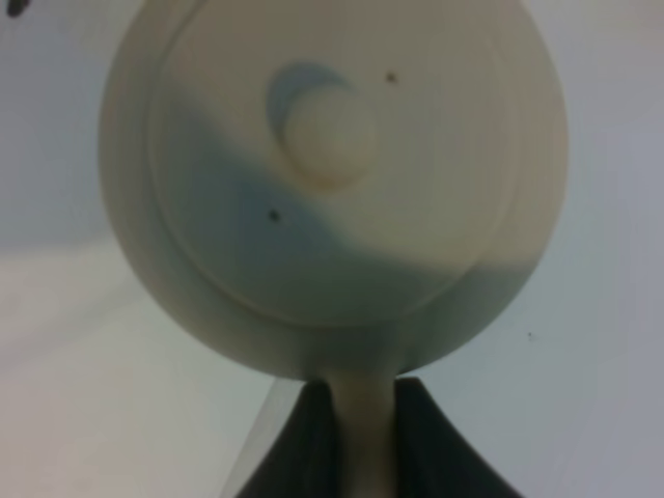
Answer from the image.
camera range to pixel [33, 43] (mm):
172
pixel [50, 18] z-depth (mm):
171
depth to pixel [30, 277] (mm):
221
